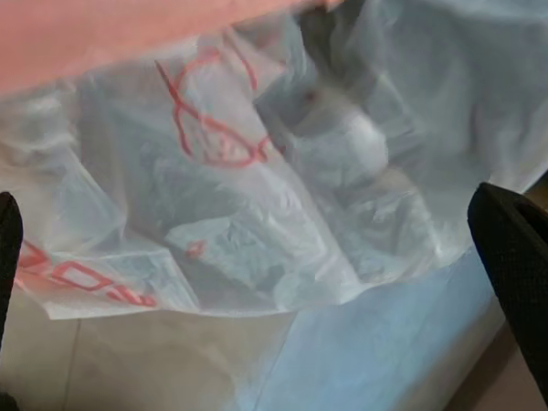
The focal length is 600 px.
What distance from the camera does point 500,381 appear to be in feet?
3.94

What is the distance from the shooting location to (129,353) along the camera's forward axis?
2.139ft

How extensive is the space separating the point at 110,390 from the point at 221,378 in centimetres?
16.6

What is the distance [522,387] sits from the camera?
46.01 inches

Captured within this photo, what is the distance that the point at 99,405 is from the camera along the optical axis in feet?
2.14

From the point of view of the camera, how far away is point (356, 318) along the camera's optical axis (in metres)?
0.87

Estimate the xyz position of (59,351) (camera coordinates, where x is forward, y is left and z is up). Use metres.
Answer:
(0.592, 0.227, -0.153)

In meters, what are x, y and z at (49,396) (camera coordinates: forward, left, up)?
(0.604, 0.244, -0.207)

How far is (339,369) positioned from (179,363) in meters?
0.32

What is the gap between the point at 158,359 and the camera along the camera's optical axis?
68.1 centimetres

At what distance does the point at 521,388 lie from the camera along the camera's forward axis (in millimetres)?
1173

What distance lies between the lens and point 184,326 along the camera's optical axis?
0.69 meters

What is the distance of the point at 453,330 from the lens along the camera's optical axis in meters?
1.07

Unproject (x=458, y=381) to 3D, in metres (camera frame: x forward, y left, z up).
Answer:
(1.229, -0.363, -0.356)
